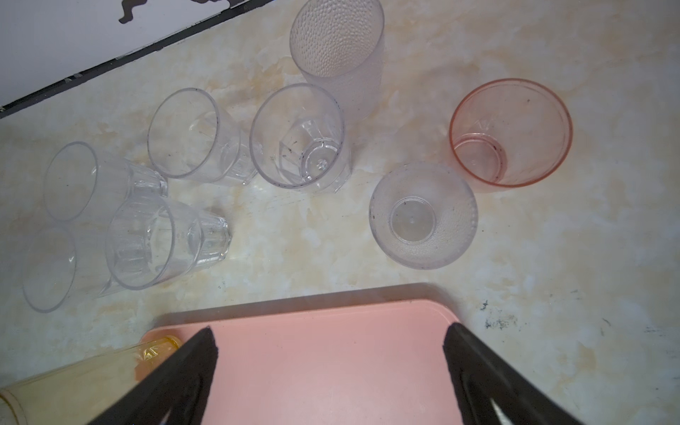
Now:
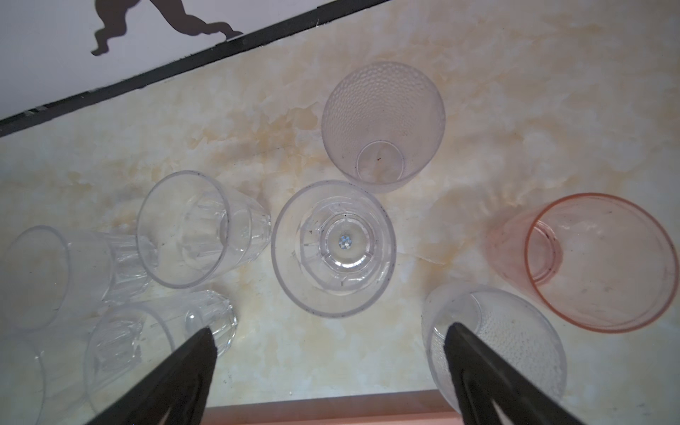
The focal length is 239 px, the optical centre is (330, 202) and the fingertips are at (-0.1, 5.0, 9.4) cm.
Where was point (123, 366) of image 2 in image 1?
[137, 270]
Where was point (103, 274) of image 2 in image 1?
[123, 188]
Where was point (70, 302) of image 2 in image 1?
[98, 203]
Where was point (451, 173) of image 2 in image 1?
[415, 102]
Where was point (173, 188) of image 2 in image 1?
[177, 106]
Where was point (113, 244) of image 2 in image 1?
[132, 168]
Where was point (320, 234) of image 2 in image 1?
[301, 159]
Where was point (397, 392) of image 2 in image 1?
[362, 289]
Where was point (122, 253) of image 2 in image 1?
[139, 180]
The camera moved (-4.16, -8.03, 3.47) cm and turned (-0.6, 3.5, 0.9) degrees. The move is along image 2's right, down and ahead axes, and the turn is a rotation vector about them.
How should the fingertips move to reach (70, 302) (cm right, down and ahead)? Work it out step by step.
Same point in image 1: (98, 203)
Lens distortion: small
With the camera's turn undone = (98, 203) rotated by (0.6, -3.5, -0.9) degrees = (68, 204)
Shift in y = 204 - 302 = -98 px
Pixels from centre = 204 - 202 = 2 px
Depth = (focal length · move down - pixels from centre · move ahead) / shift = (239 · (-8.03) - 2 · 3.47) / (-98) = (-1919.17 - 6.94) / (-98) = -1926.11 / (-98) = 19.7 cm
Right of the camera ≈ -21.5 cm
Down from the camera ≈ 7.8 cm
Offset = (right, down, depth) - fingertips = (-21.5, 7.8, 19.7) - (-0.1, 5.0, 9.4) = (-21.4, 2.8, 10.3) cm
If I closed now, would that point be between the fingertips? no
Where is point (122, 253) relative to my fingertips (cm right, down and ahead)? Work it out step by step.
Same point in image 1: (139, 180)
Lens distortion: small
With the camera's turn undone = (139, 180) rotated by (0.6, -3.5, -0.9) degrees = (113, 180)
Shift in y = 180 - 253 = -73 px
Pixels from centre = 180 - 202 = -22 px
Depth = (focal length · move down - pixels from centre · move ahead) / shift = (239 · (-8.03) - (-22) · 3.47) / (-73) = (-1919.17 - (-76.34)) / (-73) = -1842.83 / (-73) = 25.2 cm
Right of the camera ≈ -22.0 cm
Down from the camera ≈ 5.1 cm
Offset = (right, down, depth) - fingertips = (-22.0, 5.1, 25.2) - (-0.1, 5.0, 9.4) = (-21.9, 0.1, 15.8) cm
If I closed now, would that point be between the fingertips? no
